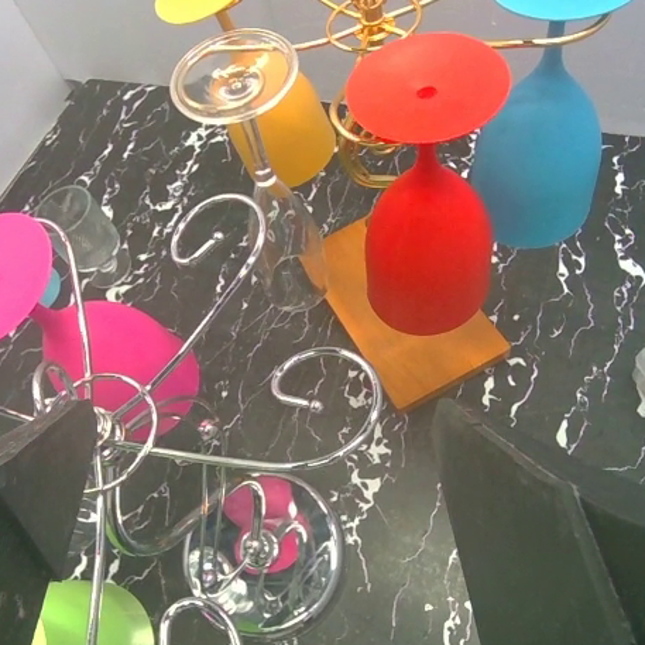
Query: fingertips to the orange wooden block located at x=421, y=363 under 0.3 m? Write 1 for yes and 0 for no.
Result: 0
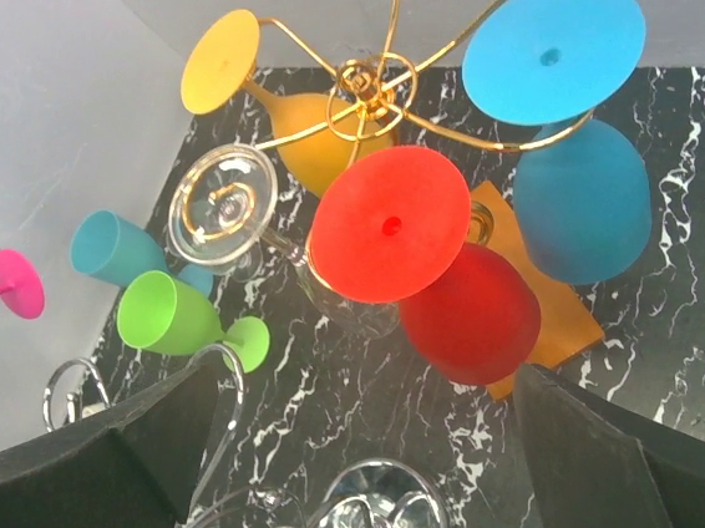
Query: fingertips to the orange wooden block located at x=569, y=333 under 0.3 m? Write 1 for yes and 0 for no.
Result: 0
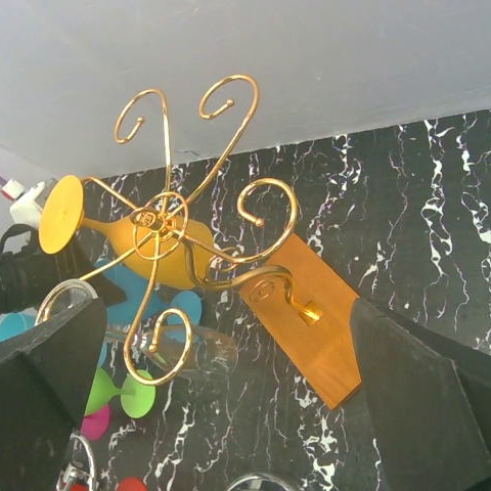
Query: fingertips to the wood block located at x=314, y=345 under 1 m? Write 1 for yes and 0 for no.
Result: 1
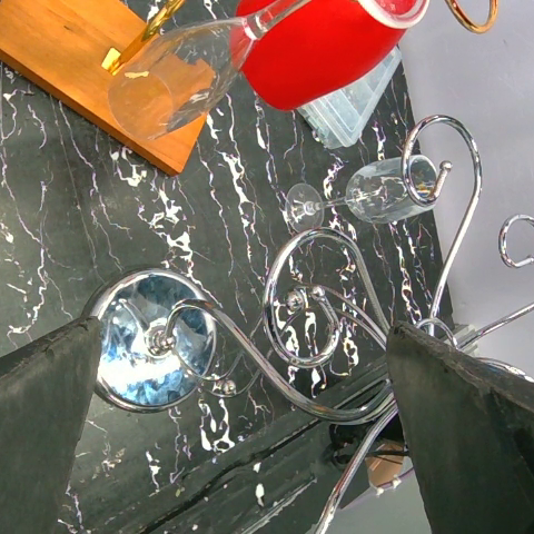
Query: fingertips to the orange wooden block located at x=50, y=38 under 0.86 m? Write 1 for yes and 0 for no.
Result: 1
